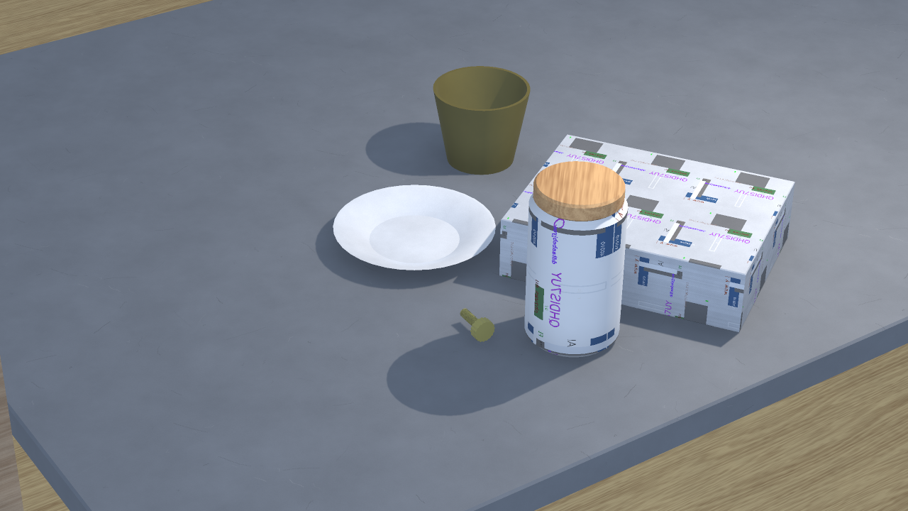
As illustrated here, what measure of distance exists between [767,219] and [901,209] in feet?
0.64

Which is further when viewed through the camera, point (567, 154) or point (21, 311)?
point (567, 154)

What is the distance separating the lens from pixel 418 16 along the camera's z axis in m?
2.03

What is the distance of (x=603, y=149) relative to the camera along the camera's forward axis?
1661mm

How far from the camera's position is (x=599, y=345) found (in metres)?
1.48

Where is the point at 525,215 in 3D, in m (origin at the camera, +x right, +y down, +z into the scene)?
(0.061, -0.034, 1.562)

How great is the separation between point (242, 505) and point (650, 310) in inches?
16.06

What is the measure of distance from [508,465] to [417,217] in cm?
35.7

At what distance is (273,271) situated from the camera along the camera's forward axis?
159.1 centimetres

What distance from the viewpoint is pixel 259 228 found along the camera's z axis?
1650 mm

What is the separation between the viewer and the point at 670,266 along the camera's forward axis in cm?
151.3

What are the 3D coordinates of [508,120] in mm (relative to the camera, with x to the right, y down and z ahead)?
(50, -126, 1701)

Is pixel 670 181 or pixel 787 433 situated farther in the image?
pixel 787 433

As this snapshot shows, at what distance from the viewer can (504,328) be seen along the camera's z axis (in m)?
1.52

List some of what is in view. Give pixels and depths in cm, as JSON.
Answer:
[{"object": "jar", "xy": [575, 258], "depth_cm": 142.9}, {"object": "box", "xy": [678, 231], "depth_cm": 154.2}]

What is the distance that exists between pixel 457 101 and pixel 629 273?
0.32 m

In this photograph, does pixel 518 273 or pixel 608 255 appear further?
pixel 518 273

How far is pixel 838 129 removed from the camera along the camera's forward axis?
5.968ft
